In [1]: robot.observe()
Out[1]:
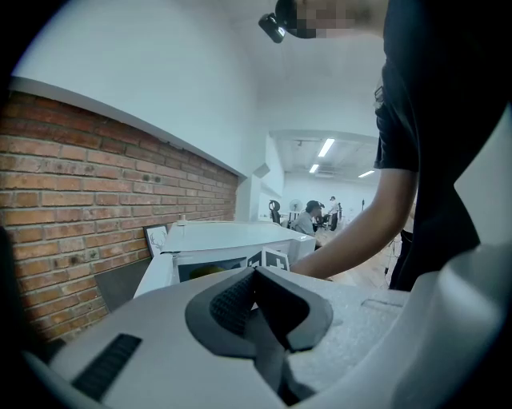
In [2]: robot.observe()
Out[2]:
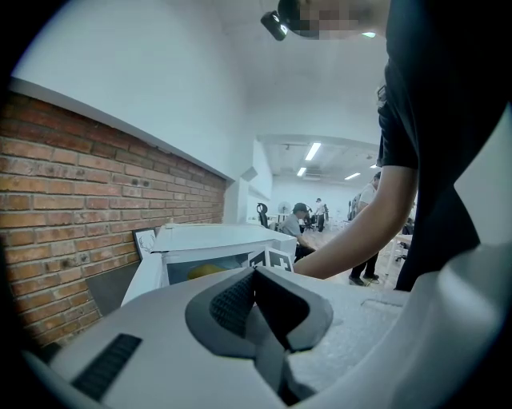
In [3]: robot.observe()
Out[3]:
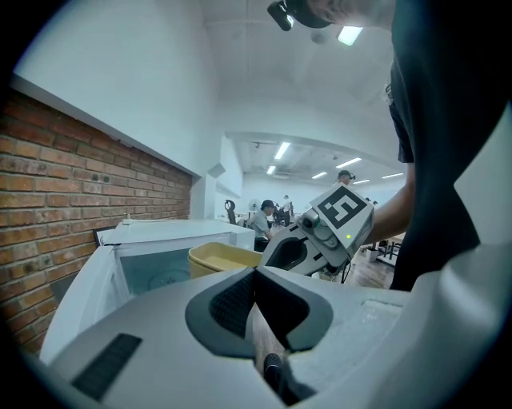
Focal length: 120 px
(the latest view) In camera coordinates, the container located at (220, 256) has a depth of 0.28 meters.
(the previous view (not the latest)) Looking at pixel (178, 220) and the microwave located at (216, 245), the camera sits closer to the microwave located at (216, 245).
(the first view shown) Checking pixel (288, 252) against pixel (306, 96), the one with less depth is pixel (288, 252).
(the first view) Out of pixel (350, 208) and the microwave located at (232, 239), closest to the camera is the microwave located at (232, 239).
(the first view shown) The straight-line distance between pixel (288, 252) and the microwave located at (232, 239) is 0.19 meters.
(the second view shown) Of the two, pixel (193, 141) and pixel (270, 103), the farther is pixel (270, 103).
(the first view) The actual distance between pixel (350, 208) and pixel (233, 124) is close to 5.27 meters.
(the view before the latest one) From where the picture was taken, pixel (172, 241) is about 0.28 meters away.
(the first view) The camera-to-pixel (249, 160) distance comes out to 1.54 meters.
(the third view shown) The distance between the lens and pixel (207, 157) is 1.46 meters.
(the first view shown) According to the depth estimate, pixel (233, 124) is 1.02 meters from the camera.
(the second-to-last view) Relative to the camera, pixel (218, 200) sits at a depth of 1.45 meters.
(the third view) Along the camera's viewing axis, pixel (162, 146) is 0.68 meters out.
